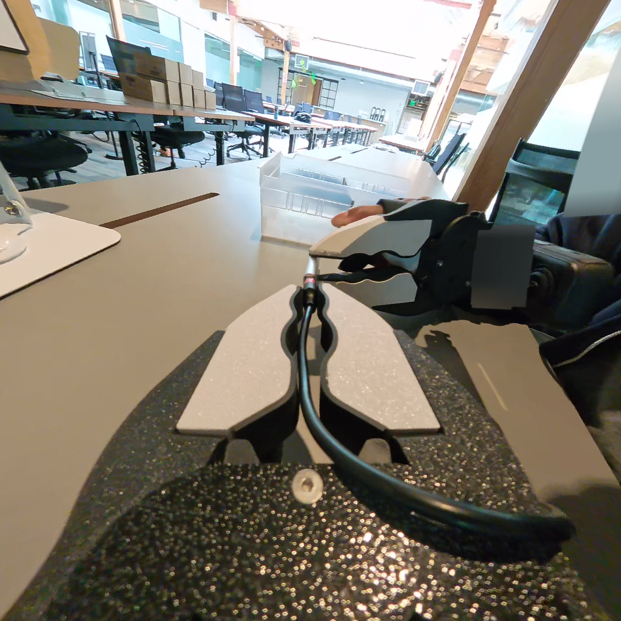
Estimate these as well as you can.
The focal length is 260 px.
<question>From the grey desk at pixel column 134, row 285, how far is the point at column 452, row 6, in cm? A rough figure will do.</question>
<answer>That's roughly 743 cm.</answer>
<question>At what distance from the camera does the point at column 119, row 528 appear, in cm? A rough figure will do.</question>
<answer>4 cm from the camera.</answer>
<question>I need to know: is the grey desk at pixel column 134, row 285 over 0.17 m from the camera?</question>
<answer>Yes.</answer>
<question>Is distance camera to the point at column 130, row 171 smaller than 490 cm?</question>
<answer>Yes.</answer>
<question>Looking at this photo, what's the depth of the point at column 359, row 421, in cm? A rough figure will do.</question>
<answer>That's 6 cm.</answer>
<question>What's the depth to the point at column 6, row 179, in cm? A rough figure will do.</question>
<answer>Roughly 29 cm.</answer>
